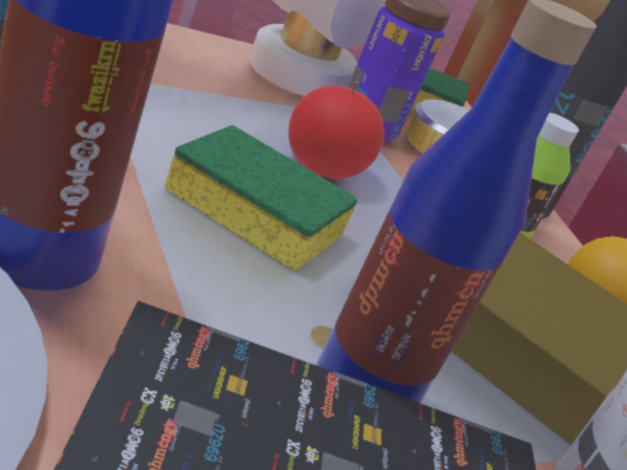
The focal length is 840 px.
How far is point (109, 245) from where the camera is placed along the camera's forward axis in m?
0.507

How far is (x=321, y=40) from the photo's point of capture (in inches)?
31.39

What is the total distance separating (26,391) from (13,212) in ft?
0.330

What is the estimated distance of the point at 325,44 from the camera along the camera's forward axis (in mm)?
802

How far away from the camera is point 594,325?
54.9 cm

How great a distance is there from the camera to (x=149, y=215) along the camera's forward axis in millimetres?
549

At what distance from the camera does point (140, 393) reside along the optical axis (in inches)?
14.47

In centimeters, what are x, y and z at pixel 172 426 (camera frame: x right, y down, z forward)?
(-6.0, 8.2, 35.9)

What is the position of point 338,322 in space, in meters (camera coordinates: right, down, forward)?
(0.013, 0.046, 0.446)

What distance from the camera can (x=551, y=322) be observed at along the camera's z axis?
533 mm

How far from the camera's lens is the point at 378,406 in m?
0.418

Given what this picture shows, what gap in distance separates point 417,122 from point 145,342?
1.502ft
